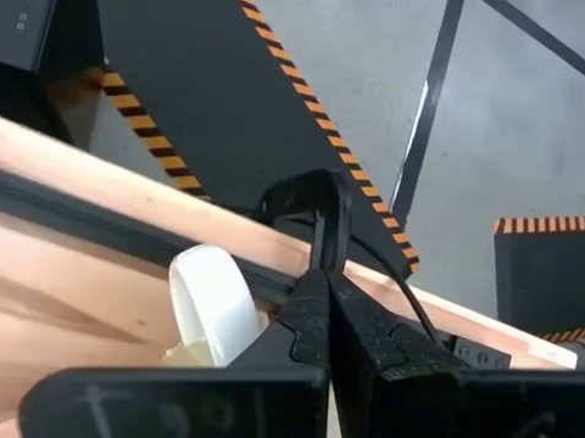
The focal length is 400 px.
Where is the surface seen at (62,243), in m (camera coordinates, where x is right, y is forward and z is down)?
(-0.116, 0.197, 0.013)

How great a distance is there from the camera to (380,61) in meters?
1.244

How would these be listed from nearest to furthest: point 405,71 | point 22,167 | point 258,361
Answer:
point 258,361
point 22,167
point 405,71

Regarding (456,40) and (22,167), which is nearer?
(22,167)

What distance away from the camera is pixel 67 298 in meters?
0.196

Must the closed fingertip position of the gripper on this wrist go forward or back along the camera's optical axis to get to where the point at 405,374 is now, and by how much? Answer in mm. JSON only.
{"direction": "back", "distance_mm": 54}

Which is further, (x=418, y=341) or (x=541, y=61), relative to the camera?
(x=541, y=61)

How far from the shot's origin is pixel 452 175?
1307mm

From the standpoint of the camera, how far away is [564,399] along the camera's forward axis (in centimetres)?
3.4

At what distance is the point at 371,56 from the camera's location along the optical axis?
1.231 m

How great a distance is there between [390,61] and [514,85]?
1.823 ft

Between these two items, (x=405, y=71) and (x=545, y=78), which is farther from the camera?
(x=545, y=78)

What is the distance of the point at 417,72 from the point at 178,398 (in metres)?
1.427

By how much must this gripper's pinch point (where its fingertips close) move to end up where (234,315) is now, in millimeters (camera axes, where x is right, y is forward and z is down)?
(-27, 8, 9)

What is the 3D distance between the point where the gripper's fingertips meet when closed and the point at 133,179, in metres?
0.137

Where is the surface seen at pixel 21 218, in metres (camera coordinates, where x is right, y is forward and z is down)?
(-0.126, 0.180, 0.000)

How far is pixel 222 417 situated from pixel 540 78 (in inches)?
73.79

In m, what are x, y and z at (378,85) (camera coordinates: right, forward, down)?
(0.267, 1.231, -0.415)

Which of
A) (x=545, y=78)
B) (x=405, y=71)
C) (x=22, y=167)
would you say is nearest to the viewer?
(x=22, y=167)

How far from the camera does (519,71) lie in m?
1.489

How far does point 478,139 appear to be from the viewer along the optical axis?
1369 mm

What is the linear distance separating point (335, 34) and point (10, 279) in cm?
118.4

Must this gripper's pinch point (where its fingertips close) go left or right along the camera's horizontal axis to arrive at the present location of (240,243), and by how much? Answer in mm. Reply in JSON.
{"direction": "left", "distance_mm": 39}

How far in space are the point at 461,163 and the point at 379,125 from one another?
0.332 metres

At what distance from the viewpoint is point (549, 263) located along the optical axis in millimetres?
1335

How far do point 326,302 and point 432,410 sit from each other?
0.043 meters

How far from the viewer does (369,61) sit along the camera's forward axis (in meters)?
1.227
